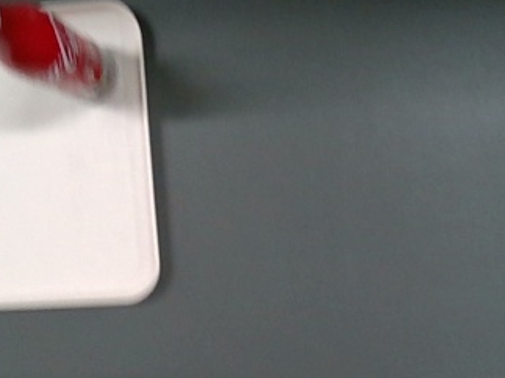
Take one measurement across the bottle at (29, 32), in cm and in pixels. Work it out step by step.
Actual size ≈ 4.9 cm
Edge pixels: (7, 66), (44, 10)
Size in the image = √((44 - 7)² + (66 - 10)²) = 67 px
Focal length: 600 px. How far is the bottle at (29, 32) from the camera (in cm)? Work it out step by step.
Depth = focal length · actual size / size in the image = 600 · 4.9 / 67 = 43.9 cm
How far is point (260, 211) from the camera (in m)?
0.545
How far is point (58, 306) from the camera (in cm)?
56.8
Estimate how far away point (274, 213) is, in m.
0.544
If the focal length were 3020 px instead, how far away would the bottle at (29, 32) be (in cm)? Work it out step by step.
Depth = focal length · actual size / size in the image = 3020 · 4.9 / 67 = 220.9 cm
